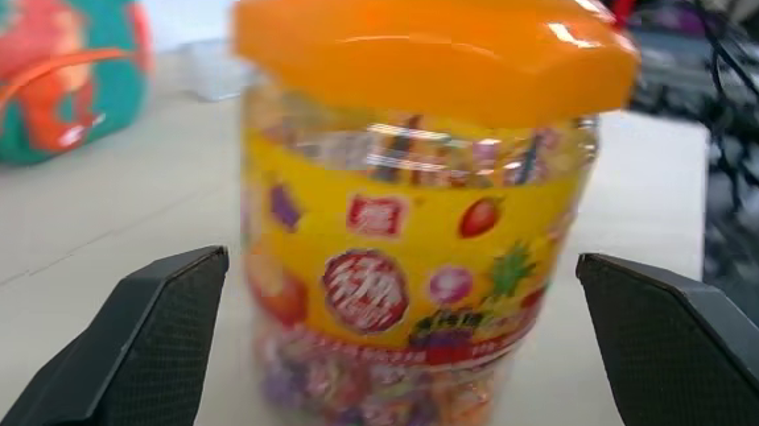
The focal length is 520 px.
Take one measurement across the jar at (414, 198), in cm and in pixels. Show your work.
True size: about 11.1 cm
Edges: (241, 126), (557, 259)
Size in the image = sqrt((557 - 241)^2 + (259 - 126)^2) = 343 px
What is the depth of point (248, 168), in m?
0.17
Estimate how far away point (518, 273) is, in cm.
15.7
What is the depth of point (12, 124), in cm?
35.2
